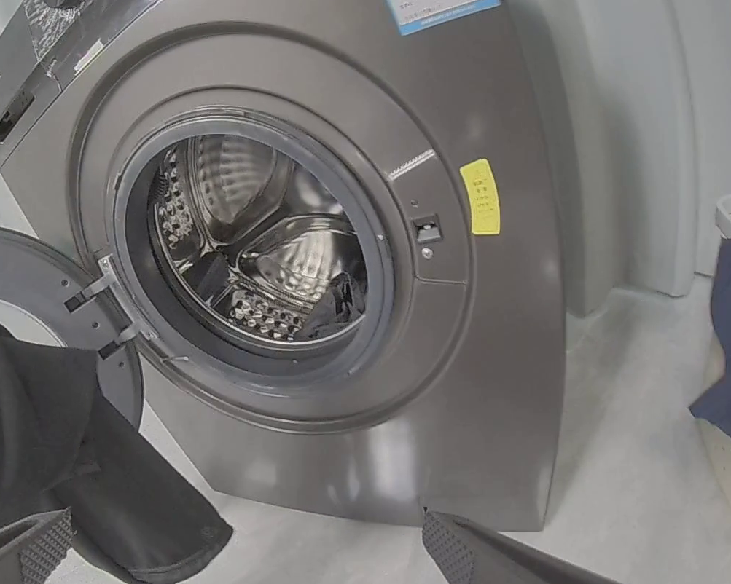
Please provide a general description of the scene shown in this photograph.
A front-loading washing machine stands on a pale floor with its door open, and some dark fabric lies inside. Another dark piece of fabric hangs in the foreground at the lower left, and two dark gripper jaws appear along the bottom edge. A container with dark blue fabric over its side is partly visible at the right edge.
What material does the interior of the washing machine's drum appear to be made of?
It appears to be made of shiny, perforated metal.
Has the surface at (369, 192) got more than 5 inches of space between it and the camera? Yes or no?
Yes
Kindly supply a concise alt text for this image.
Open front-loading washing machine with dark laundry inside
